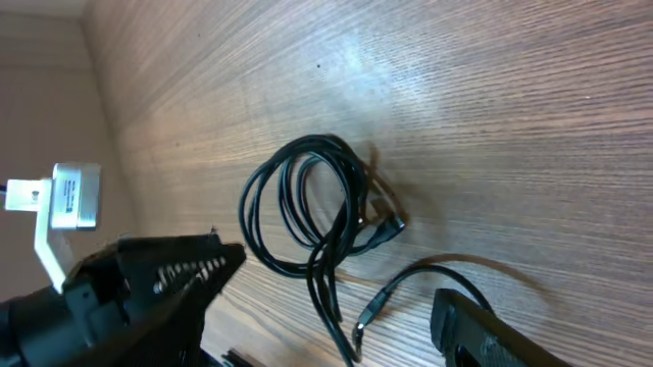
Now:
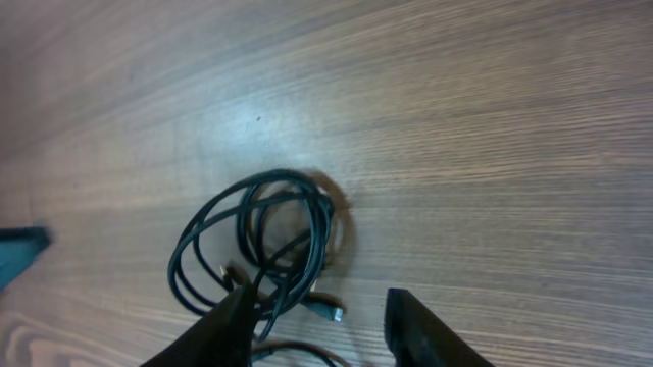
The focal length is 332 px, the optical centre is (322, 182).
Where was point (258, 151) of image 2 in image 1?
[322, 103]
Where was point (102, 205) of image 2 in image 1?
[198, 162]
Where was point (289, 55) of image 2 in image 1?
out of view
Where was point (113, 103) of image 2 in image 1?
[190, 63]
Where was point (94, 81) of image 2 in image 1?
[172, 42]
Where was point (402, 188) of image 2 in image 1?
[493, 143]
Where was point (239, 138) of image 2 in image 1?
[301, 90]
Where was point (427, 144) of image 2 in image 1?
[530, 81]
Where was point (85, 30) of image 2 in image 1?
out of view
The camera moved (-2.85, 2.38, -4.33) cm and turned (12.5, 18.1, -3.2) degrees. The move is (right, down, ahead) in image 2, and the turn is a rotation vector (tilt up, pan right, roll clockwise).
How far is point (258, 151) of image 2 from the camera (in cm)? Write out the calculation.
Match in image 1: (322, 103)
Lens distortion: small
Without the rotation = (322, 103) rotated by (-12.5, -18.1, 3.2) degrees = (217, 173)
Shift in x = 217 - 258 = -41 px
Pixels from centre = 217 - 322 = -105 px
Depth = (focal length × move right - pixels from centre × move ahead) / shift = (332 × (-2.85) - (-105) × (-4.33)) / (-41) = (-946.2 - 454.65) / (-41) = -1400.85 / (-41) = 34.2 cm
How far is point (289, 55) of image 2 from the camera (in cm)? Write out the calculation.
Match in image 1: out of view, so can't triangulate
Estimated depth ≈ 32.5 cm
